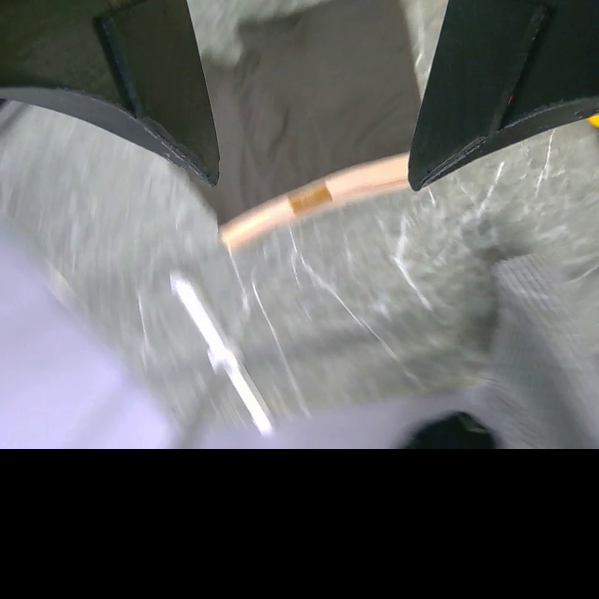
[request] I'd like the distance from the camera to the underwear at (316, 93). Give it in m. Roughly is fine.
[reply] approximately 0.42 meters
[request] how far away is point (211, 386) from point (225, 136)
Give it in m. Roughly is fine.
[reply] approximately 0.53 meters
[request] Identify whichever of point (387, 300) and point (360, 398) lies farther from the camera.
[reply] point (360, 398)
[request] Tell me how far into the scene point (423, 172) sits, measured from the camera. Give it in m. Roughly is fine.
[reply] approximately 0.13 meters
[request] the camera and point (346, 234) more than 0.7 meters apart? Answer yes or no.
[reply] no
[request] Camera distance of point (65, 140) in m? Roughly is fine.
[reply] approximately 0.56 meters
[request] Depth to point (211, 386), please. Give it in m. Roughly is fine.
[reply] approximately 0.74 meters
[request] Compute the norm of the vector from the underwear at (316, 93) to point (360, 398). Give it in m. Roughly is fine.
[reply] approximately 0.52 meters
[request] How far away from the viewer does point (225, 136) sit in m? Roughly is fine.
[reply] approximately 0.48 meters
